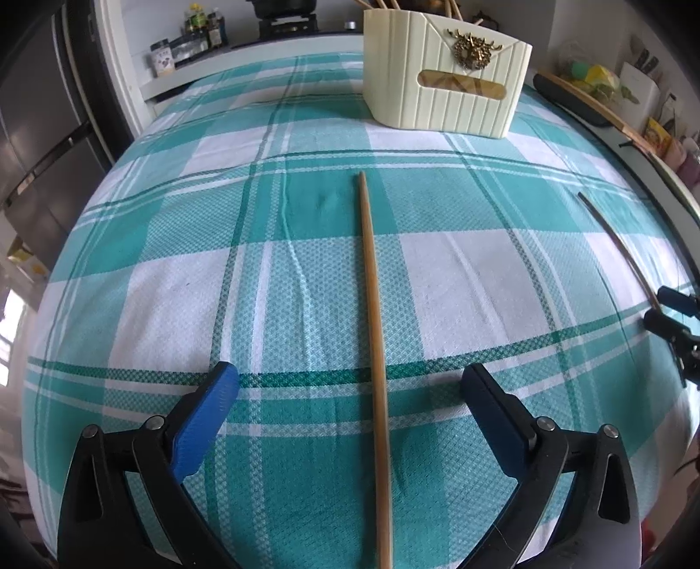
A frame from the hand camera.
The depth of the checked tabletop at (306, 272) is 0.140 meters.
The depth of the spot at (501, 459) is 0.063 meters.
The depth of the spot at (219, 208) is 0.170 meters.
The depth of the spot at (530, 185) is 0.189 meters.
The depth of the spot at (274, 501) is 0.081 meters.
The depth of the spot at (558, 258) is 0.146 meters.
